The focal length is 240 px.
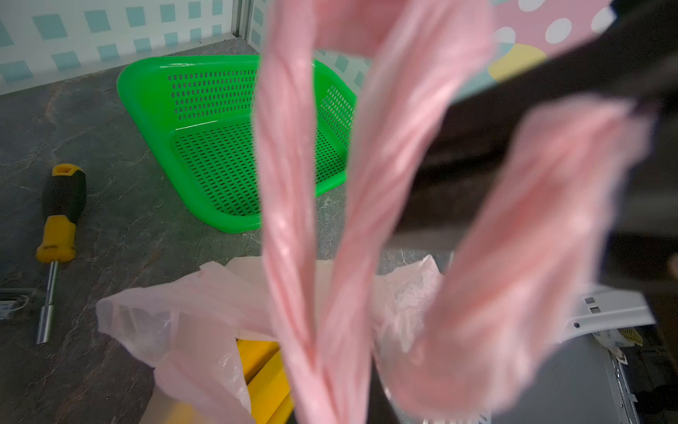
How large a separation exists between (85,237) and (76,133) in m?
0.15

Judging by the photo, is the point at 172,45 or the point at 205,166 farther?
the point at 172,45

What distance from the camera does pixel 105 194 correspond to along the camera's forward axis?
30.6 cm

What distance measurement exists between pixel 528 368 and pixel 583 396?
770 mm

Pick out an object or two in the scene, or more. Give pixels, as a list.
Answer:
- yellow-and-black screwdriver (60, 212)
- pink film (212, 353)

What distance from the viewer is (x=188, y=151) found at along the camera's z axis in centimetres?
38.9

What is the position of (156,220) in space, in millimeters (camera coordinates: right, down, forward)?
(-250, 19, 319)

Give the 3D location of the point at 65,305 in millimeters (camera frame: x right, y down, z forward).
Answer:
(-286, 96, 244)

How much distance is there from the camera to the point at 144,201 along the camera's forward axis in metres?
0.33

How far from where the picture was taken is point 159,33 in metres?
0.45

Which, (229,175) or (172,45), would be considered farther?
(172,45)

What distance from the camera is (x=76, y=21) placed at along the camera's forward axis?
13.69 inches

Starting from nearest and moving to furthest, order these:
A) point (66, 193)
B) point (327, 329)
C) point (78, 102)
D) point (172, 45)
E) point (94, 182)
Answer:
1. point (327, 329)
2. point (66, 193)
3. point (94, 182)
4. point (78, 102)
5. point (172, 45)

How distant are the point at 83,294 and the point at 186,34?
0.49m

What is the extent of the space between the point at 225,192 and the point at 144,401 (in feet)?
0.82

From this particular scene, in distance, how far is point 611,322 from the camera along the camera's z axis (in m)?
0.28

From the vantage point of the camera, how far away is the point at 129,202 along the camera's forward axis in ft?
1.03

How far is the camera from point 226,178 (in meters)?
0.40
